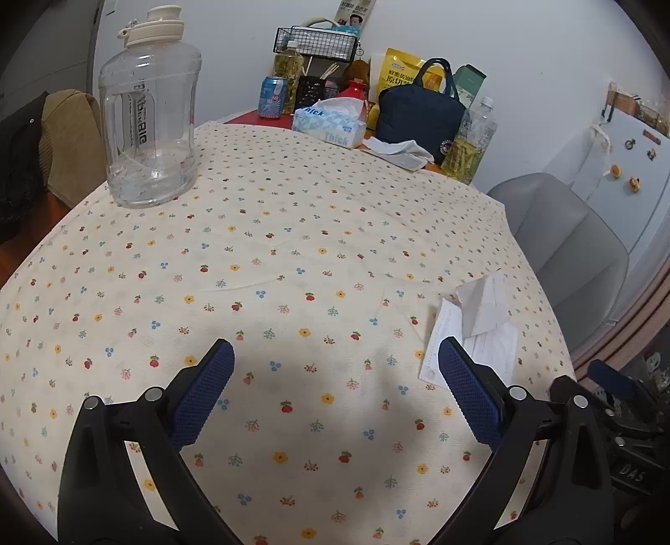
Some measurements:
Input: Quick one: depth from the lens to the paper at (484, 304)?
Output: About 178 mm
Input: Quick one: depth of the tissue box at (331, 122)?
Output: About 447 mm
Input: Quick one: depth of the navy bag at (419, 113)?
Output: About 524 mm
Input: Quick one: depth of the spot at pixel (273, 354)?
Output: About 156 mm
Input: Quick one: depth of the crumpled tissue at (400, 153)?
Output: About 550 mm
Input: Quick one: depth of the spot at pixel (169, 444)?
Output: About 43 mm
